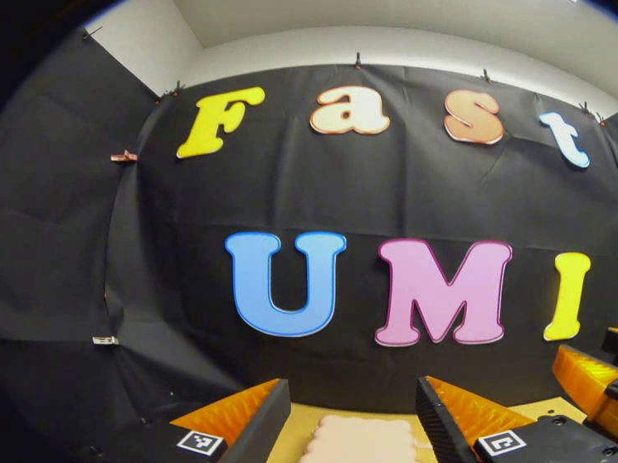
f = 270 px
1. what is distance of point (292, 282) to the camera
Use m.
about 0.686 m
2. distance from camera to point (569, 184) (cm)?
about 50.9 cm
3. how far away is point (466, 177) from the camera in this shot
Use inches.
about 24.5 in
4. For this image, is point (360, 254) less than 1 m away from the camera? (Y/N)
Y
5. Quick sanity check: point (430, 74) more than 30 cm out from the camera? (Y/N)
Y
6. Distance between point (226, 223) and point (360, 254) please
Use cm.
about 39.9 cm
